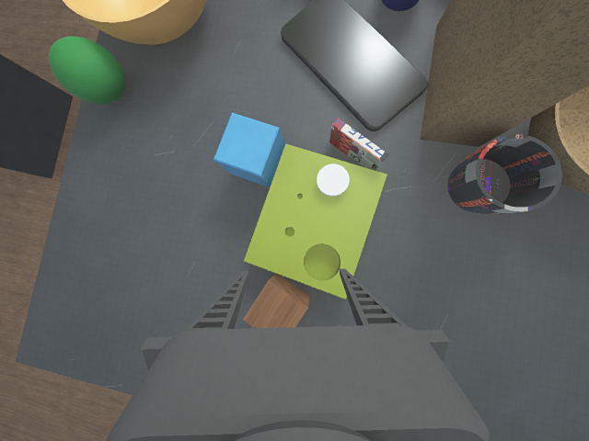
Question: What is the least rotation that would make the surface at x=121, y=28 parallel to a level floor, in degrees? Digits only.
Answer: 82

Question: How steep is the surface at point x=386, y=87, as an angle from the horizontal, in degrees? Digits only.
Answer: 0

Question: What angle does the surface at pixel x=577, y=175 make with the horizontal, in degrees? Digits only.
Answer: 86

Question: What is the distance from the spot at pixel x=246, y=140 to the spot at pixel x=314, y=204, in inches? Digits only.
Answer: 3

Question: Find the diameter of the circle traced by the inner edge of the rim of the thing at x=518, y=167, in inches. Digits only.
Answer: 2

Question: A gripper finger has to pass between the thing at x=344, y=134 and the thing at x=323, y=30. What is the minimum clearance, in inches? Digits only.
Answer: 1

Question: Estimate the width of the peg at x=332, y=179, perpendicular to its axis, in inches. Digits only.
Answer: 1

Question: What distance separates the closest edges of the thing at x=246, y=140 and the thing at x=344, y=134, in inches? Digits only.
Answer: 2

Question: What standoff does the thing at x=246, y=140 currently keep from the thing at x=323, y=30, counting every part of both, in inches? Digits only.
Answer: 3

